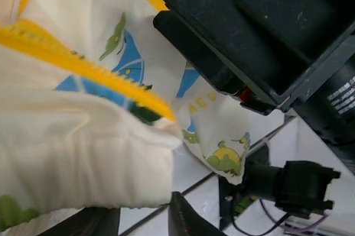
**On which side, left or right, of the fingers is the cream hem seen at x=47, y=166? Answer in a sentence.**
Compared with the jaws, the cream hem seen at x=47, y=166 is off to the left.

